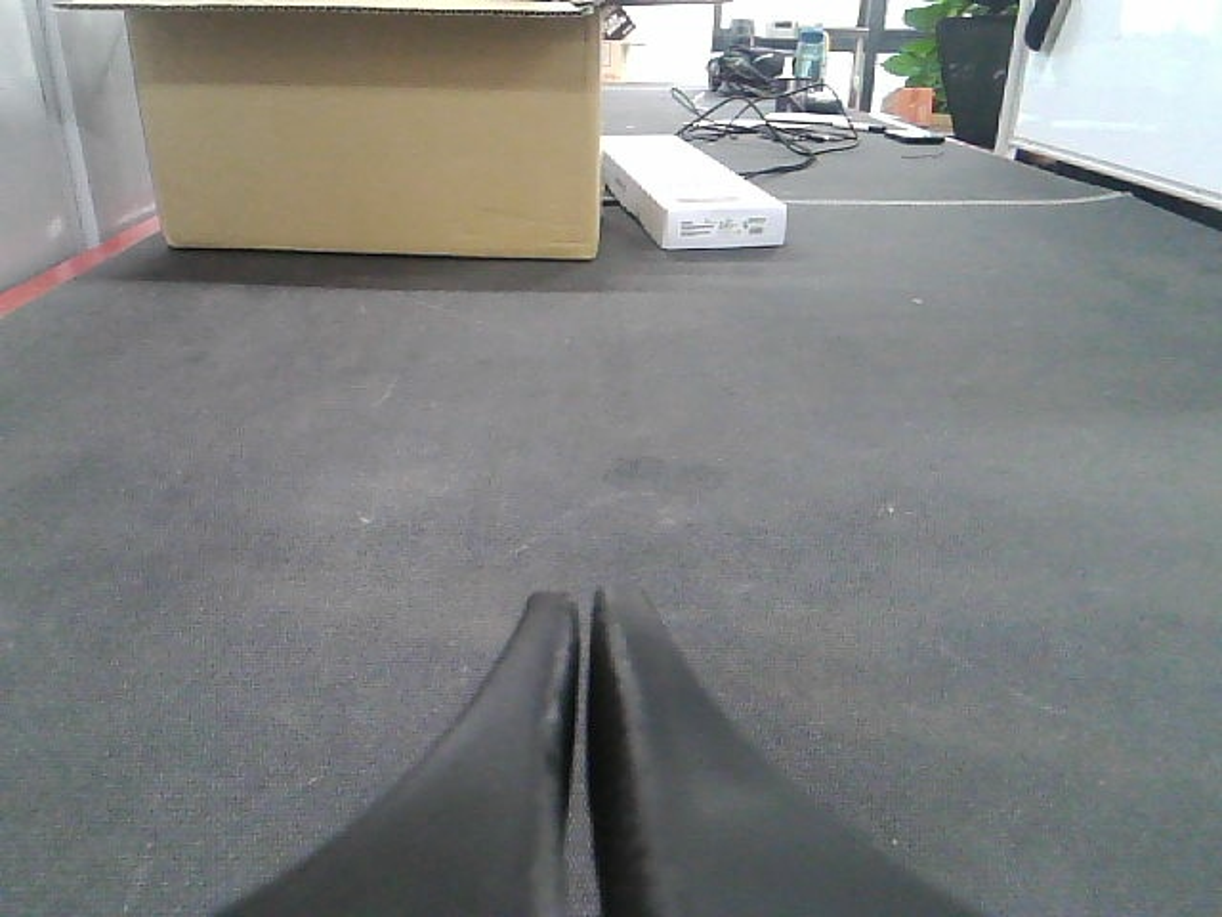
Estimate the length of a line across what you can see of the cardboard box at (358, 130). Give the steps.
Real size ≈ 45.1 cm
Endpoints: (144, 130), (600, 130)
Size in the image = 600 - 144 = 456 px
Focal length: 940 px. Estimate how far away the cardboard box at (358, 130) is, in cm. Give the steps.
Depth = focal length × real size / size in the image = 940 × 45.1 / 456 = 93.0 cm
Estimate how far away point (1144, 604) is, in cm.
43.1
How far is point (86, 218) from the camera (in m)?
1.06
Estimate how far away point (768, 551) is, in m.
0.47
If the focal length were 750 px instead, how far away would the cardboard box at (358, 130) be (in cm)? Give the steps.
Depth = focal length × real size / size in the image = 750 × 45.1 / 456 = 74.2 cm
